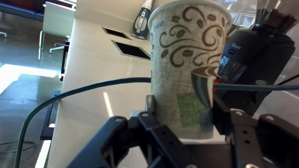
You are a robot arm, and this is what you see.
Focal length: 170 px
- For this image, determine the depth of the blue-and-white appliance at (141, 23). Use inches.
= 56.8
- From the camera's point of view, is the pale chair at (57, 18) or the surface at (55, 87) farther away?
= pale chair at (57, 18)
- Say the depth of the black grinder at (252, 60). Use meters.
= 0.391
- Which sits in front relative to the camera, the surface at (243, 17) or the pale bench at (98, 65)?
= pale bench at (98, 65)
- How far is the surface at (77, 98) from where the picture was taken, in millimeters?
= 331
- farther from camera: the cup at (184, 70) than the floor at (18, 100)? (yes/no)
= No.
